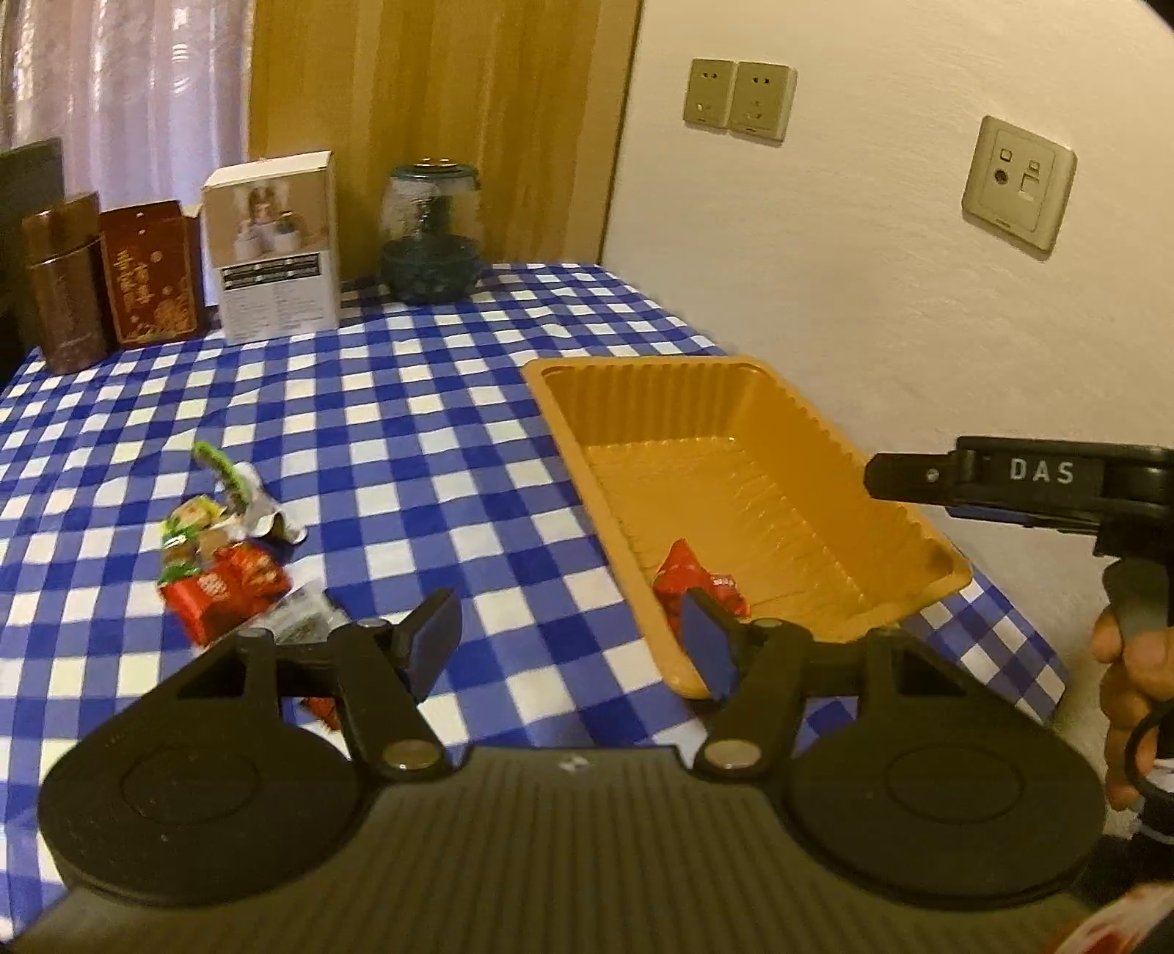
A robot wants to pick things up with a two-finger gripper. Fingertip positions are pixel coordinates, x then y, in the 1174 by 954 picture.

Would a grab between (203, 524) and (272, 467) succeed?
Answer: Yes

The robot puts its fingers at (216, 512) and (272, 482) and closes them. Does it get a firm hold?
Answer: Yes

